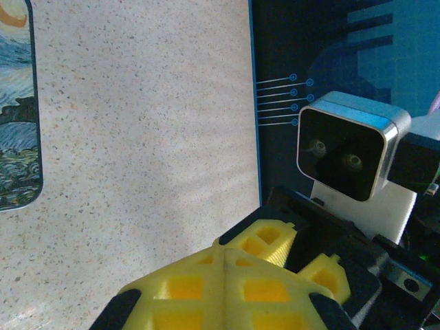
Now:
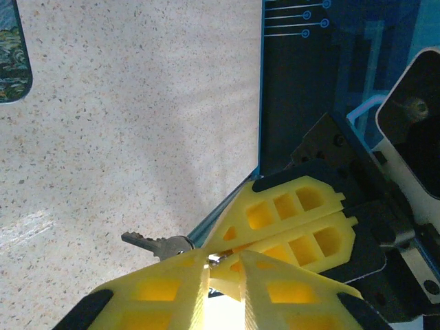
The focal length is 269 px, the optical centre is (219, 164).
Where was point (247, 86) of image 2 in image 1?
[245, 171]
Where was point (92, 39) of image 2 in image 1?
[100, 142]
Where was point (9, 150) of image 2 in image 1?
[11, 247]
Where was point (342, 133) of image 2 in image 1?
moved
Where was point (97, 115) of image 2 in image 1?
[100, 208]
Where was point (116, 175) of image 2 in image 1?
[113, 267]
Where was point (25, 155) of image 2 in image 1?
[26, 251]
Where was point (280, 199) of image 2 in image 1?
moved
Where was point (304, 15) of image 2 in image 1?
[292, 107]
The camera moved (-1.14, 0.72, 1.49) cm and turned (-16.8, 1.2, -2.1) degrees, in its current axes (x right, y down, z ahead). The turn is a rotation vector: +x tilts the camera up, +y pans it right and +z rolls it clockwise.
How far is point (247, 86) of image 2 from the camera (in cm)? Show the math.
Match in image 1: (245, 171)
Lens distortion: small
With the camera's turn undone = (245, 171) rotated by (16.8, -1.2, 2.1) degrees = (241, 91)
Shift in x = 241 - 247 = -6 px, too small to triangulate
Depth ≈ 58.0 cm
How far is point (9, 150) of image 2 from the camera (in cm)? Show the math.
Match in image 1: (11, 247)
Lens distortion: small
With the camera's turn undone = (11, 247) rotated by (16.8, -1.2, 2.1) degrees = (9, 159)
Shift in y = 159 - 150 = 9 px, too small to triangulate
Depth ≈ 19.7 cm
